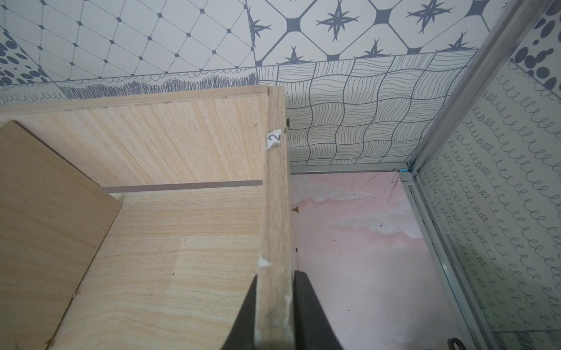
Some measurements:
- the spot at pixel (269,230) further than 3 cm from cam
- yes
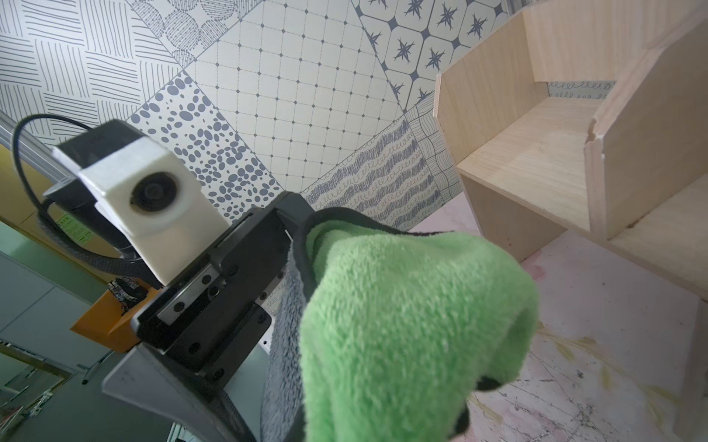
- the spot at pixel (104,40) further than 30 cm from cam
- yes
